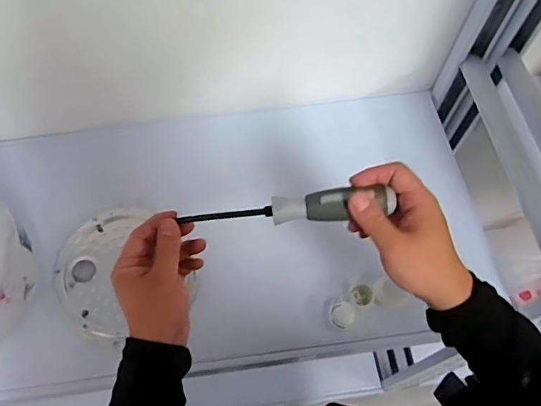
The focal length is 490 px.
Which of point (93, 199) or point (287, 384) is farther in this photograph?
point (287, 384)

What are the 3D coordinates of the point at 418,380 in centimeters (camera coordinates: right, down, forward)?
(41.8, 50.2, 141.1)

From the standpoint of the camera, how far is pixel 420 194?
0.439 metres

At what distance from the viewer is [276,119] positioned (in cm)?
81.5

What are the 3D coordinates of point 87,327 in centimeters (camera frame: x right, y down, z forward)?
(-24.2, 16.4, 63.3)

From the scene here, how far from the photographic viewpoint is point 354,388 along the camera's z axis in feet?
4.811

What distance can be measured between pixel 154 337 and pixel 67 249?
31.8 centimetres

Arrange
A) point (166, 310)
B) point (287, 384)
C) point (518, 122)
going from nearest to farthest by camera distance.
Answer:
point (166, 310) < point (518, 122) < point (287, 384)

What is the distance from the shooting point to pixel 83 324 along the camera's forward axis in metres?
0.633

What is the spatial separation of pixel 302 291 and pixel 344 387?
92.0 cm

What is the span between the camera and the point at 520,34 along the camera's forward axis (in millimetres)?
746

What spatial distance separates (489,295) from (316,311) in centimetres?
27.1

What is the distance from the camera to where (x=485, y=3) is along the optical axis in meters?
0.686

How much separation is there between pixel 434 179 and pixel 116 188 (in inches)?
19.83

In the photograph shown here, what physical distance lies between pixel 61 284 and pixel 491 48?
71.7 centimetres

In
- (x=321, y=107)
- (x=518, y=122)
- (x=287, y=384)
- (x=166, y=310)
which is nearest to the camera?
(x=166, y=310)

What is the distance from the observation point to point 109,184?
770 mm

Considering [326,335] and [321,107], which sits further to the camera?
[321,107]

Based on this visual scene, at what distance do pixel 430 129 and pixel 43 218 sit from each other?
2.052 ft

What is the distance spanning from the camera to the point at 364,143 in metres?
0.790

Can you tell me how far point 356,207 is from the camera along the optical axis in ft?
1.450

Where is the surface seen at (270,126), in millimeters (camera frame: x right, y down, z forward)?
(-1, -126, 806)

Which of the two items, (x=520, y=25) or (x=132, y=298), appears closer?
(x=132, y=298)
